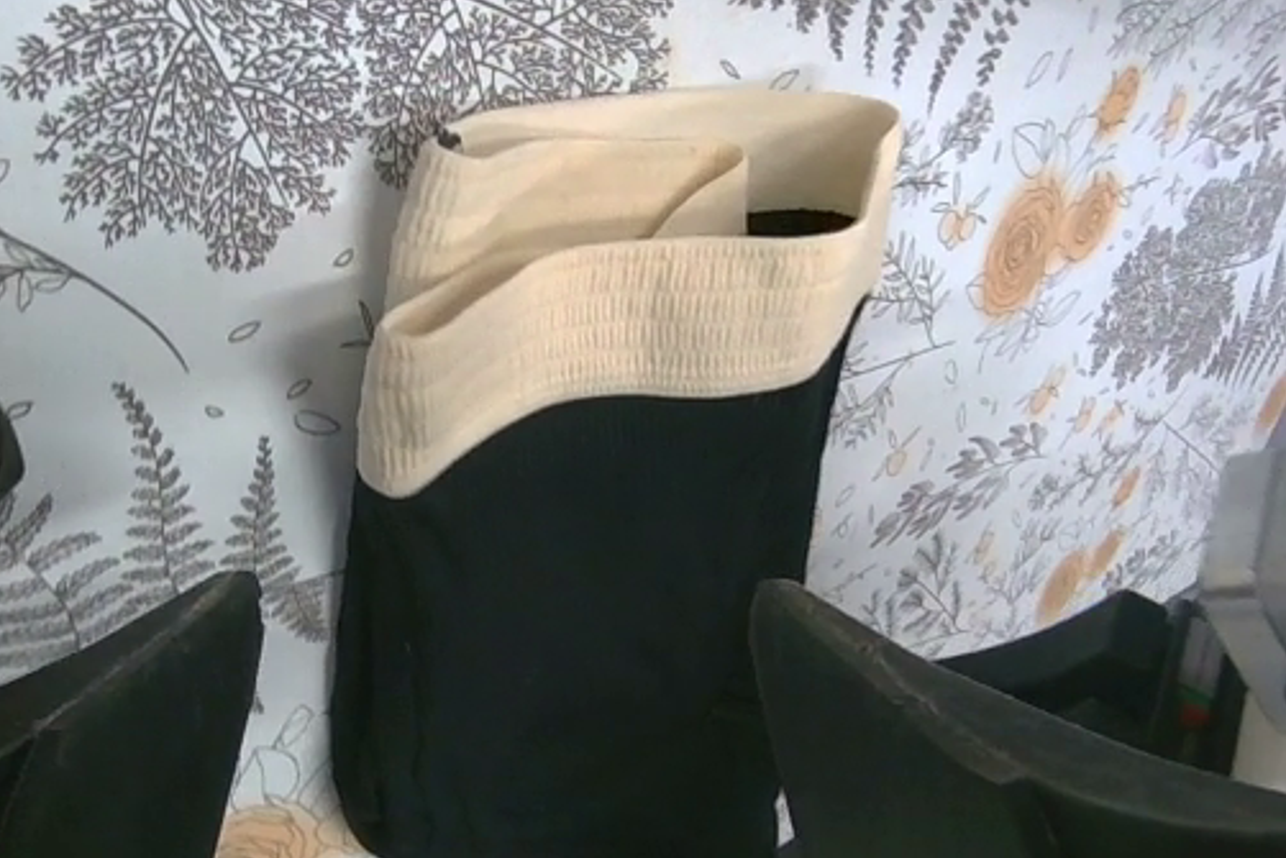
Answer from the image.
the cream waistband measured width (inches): 2.2
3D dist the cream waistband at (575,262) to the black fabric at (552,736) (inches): 4.9
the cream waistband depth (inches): 6.9
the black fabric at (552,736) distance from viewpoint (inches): 9.8
